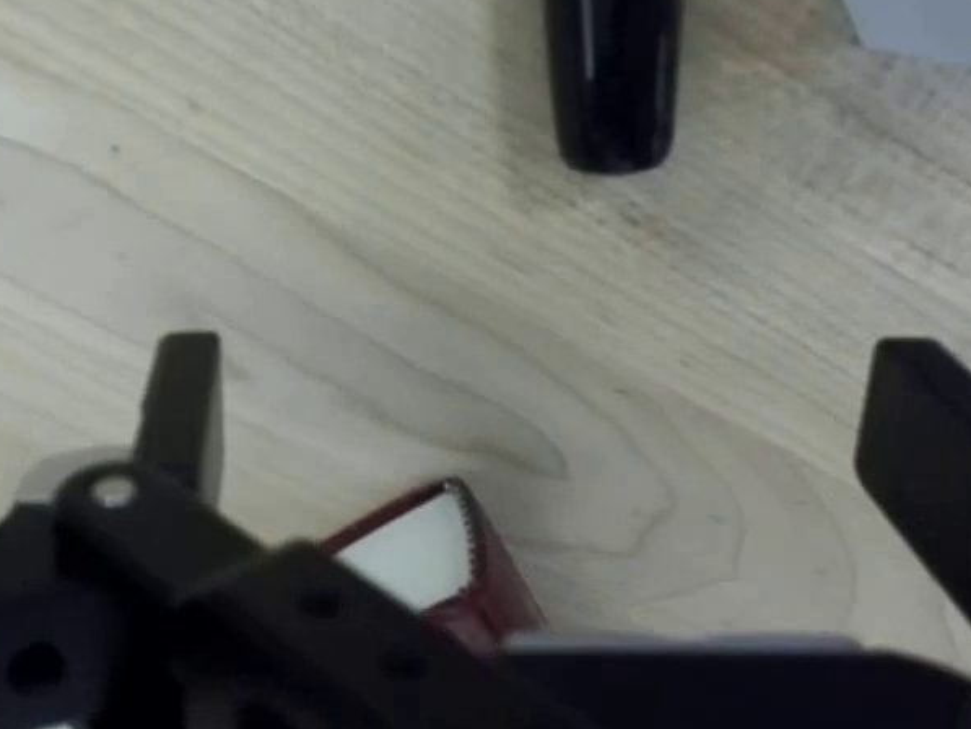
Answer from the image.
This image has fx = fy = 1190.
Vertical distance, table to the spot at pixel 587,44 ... 16mm
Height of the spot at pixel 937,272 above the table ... 0mm
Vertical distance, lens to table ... 208mm
